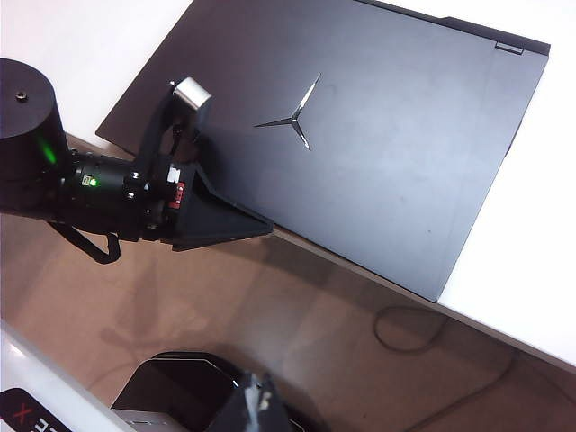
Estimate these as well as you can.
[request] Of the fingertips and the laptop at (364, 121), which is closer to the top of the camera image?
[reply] The laptop at (364, 121) is nearer the top of the camera image than the fingertips.
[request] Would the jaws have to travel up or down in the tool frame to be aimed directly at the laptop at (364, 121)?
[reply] Shift down.
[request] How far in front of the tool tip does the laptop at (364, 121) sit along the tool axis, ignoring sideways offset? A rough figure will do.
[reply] 30 centimetres or so.
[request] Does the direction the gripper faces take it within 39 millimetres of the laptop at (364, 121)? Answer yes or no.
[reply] no
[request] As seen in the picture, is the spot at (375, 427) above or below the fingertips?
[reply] The spot at (375, 427) appears below the fingertips in the picture.
